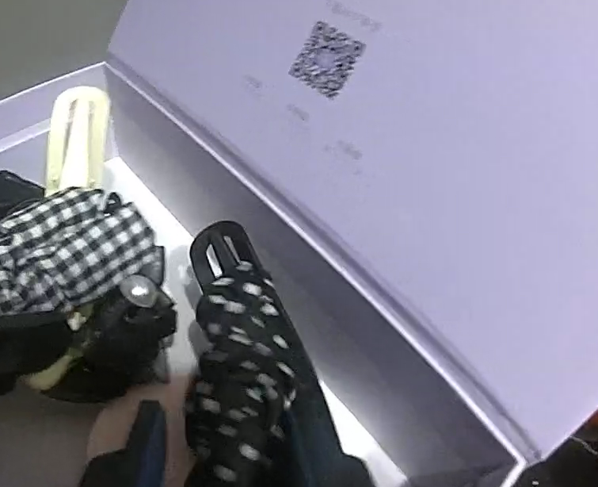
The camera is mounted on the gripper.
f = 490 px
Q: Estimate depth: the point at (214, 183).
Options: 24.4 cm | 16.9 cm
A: 16.9 cm
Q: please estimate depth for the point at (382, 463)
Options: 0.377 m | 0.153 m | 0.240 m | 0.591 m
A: 0.153 m
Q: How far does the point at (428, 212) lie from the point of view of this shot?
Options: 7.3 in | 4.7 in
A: 4.7 in
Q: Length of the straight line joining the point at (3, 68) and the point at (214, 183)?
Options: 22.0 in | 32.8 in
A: 22.0 in
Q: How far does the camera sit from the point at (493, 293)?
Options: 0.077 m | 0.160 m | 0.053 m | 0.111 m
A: 0.111 m
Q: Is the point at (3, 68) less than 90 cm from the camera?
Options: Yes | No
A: Yes
